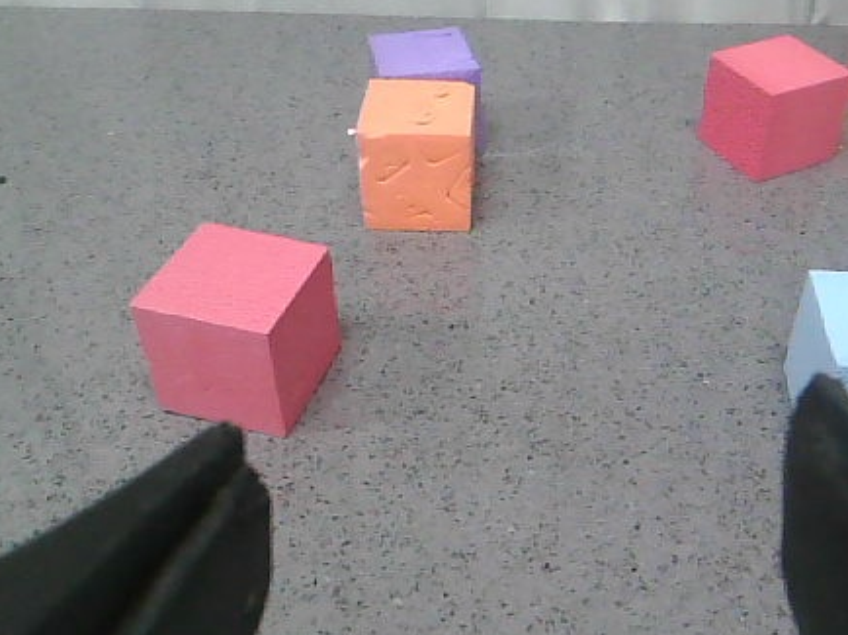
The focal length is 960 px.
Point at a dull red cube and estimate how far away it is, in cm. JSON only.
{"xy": [239, 333], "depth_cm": 37.9}
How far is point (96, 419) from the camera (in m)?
0.420
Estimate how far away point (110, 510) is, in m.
0.085
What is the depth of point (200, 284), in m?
0.398
